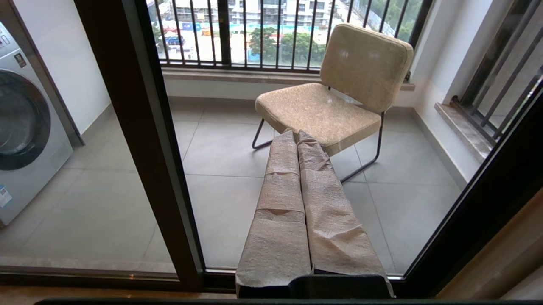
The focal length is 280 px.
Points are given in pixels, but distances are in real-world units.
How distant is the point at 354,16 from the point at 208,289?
1.94 m

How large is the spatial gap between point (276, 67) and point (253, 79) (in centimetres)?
21.4

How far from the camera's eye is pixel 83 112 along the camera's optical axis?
73.25 inches

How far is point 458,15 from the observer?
5.761 ft

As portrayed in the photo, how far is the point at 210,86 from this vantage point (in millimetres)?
2244

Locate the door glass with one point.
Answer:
[237, 199]

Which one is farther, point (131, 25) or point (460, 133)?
point (460, 133)

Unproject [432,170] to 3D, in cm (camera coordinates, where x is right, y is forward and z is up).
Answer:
(101.3, 179.3, -7.2)

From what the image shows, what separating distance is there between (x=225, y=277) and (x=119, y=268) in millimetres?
489

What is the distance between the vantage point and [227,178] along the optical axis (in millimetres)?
1714

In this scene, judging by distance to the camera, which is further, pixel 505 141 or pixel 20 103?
pixel 20 103

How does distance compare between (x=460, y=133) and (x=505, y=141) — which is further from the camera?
(x=460, y=133)

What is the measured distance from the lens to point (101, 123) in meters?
2.00

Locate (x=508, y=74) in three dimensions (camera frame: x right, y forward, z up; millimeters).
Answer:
(1275, 1518, 470)

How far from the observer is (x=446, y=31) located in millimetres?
1863

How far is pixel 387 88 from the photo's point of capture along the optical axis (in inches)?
59.71

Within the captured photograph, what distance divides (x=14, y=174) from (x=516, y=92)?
2.61m

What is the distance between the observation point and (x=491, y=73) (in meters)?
1.63
